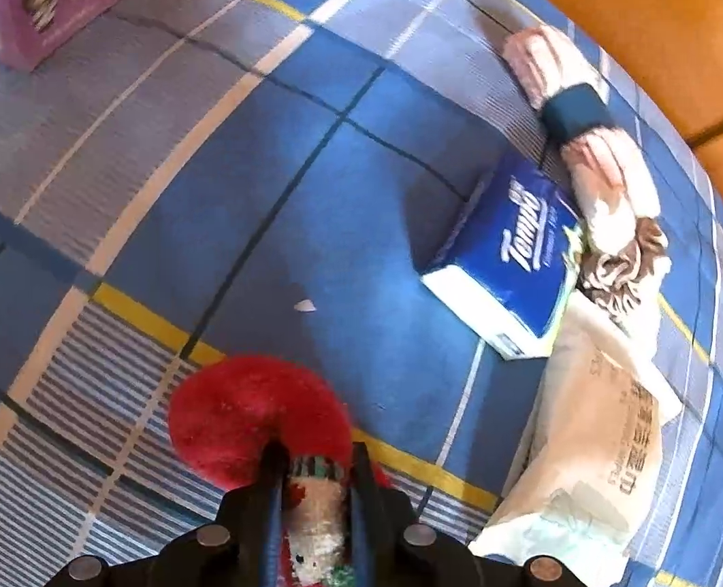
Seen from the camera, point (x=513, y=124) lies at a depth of 0.18 m.
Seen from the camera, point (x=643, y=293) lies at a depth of 0.15 m.
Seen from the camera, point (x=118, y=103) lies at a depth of 0.12 m.
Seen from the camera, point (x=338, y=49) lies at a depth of 0.16 m.
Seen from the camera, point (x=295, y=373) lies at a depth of 0.11 m.
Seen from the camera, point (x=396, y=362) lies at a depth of 0.13 m.
